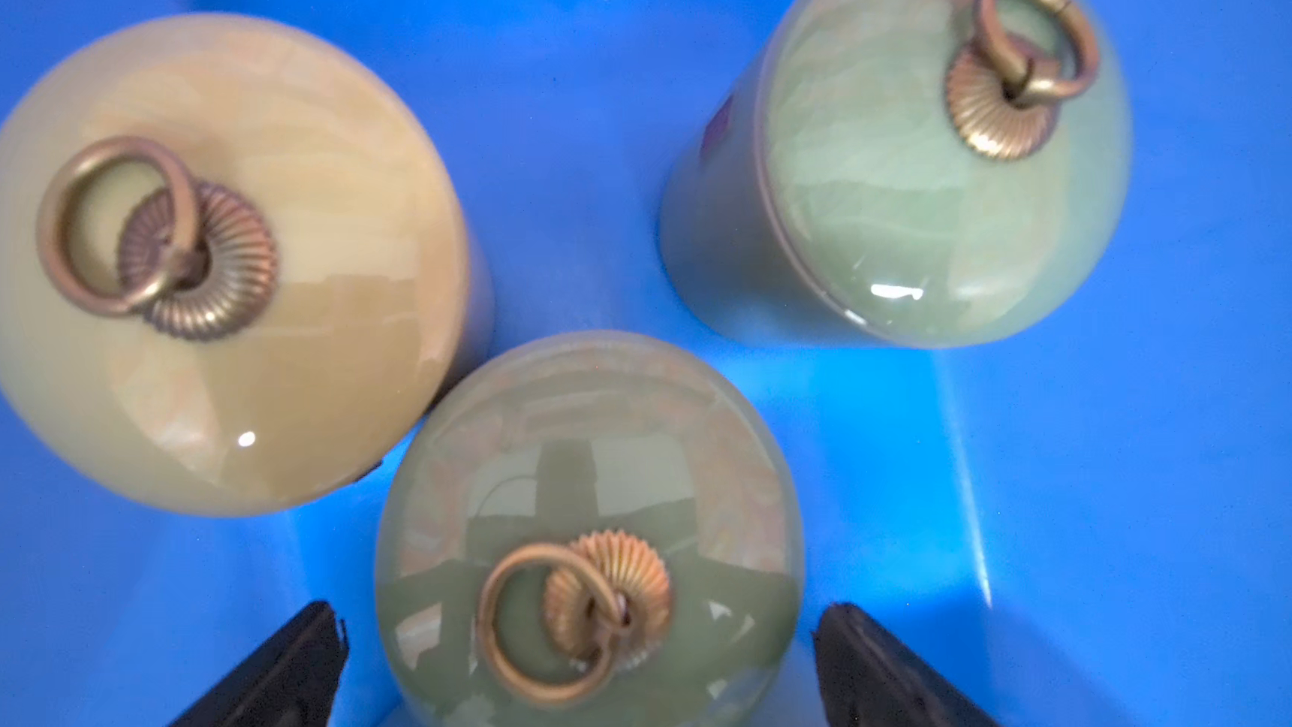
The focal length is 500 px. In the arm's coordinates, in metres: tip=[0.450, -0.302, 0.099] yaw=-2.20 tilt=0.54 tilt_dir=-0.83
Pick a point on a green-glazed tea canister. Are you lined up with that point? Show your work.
Green-glazed tea canister: pixel (586, 566)
Going straight down, the gripper lands at: (577, 631)
Gap right in the picture ≈ 0.000 m
Gap up in the picture ≈ 0.017 m
Picture right, in the arm's axes = (cos(yaw), sin(yaw)) = (cos(-2.20), sin(-2.20)) = (-0.589, -0.808)
Picture up, in the arm's axes = (-sin(yaw), cos(yaw)) = (0.808, -0.589)
Move = gap right · picture right + gap up · picture up = 0.000 · (-0.589, -0.808) + 0.017 · (0.808, -0.589) = (0.014, -0.010) m
Goal = tip + move = (0.450, -0.302) + (0.014, -0.010) = (0.464, -0.312) m
Distance to move = √(0.014² + (-0.010)²) = 0.017 m
Lined up (within 0.02 m)? 0.017 < 0.02, so yes
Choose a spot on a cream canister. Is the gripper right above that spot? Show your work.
Cream canister: pixel (211, 262)
Going straight down, the gripper lands at: (577, 631)
Gap right in the picture ≈ -0.056 m
Gap up in the picture ≈ 0.062 m
Picture right, in the arm's axes = (cos(yaw), sin(yaw)) = (cos(-2.20), sin(-2.20)) = (-0.589, -0.808)
Picture up, in the arm's axes = (-sin(yaw), cos(yaw)) = (0.808, -0.589)
Move = gap right · picture right + gap up · picture up = -0.056 · (-0.589, -0.808) + 0.062 · (0.808, -0.589) = (0.083, 0.009) m
Goal = tip + move = (0.450, -0.302) + (0.083, 0.009) = (0.533, -0.293) m
Distance to move = √(0.083² + 0.009²) = 0.083 m
Lined up (within 0.02 m)? 0.083 ≥ 0.02, so no
